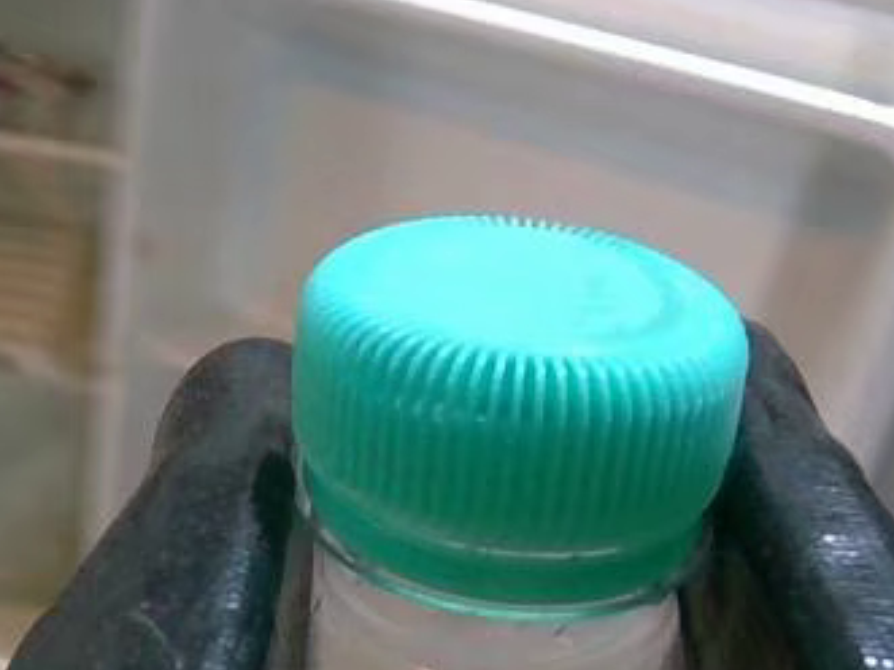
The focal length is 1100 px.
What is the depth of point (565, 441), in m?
0.063
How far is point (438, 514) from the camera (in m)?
0.067
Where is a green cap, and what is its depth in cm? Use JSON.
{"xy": [517, 390], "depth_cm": 6.3}
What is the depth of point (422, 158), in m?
0.533
